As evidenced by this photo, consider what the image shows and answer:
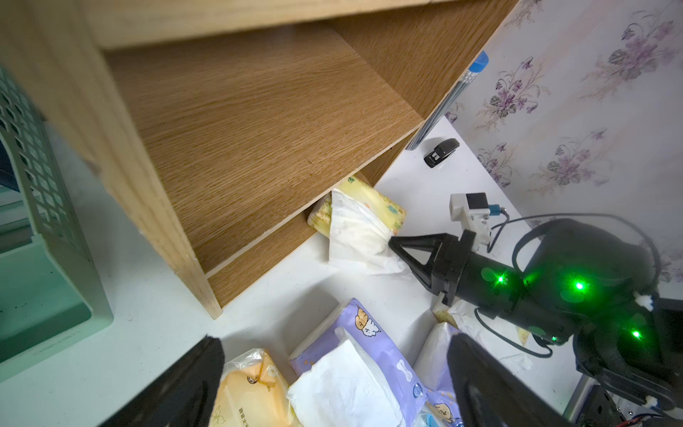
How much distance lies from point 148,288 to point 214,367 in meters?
0.266

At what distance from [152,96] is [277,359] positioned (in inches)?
11.46

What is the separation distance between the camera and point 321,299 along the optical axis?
0.344 m

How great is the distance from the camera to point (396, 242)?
350mm

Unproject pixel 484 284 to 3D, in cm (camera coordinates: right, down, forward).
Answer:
(16.9, 7.9, 27.5)

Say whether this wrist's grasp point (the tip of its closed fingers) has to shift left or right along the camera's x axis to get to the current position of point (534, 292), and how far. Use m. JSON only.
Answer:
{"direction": "right", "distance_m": 0.194}

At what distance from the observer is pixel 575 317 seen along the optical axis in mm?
219

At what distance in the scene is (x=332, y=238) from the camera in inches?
13.40

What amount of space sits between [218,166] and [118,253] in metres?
0.211

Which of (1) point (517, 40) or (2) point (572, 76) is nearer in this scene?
(2) point (572, 76)

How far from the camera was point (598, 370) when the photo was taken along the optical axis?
0.710 ft

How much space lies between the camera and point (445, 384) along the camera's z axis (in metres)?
0.294

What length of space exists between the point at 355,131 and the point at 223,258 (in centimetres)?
18.1

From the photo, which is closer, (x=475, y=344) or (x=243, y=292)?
(x=475, y=344)

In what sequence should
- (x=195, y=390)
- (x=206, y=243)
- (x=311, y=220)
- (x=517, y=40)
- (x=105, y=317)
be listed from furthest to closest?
(x=517, y=40), (x=311, y=220), (x=105, y=317), (x=206, y=243), (x=195, y=390)

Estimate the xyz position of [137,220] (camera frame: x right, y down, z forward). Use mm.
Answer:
(-63, 3, 76)

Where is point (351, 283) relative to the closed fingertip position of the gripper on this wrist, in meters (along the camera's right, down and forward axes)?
(0.021, 0.055, 0.274)

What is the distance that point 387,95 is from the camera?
12.39 inches

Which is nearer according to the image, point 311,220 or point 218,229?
point 218,229

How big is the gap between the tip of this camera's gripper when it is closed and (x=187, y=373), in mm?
51

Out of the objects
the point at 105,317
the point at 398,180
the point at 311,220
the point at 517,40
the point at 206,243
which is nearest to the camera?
the point at 206,243

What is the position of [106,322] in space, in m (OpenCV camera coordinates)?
(-0.242, 0.110, 0.250)

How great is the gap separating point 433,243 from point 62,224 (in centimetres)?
42.4

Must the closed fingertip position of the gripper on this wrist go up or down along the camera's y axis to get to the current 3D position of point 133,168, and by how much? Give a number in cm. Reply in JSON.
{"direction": "up", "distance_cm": 6.1}

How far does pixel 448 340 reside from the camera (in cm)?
34.1

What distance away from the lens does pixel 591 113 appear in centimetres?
51.2

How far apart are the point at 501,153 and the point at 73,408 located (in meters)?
0.899
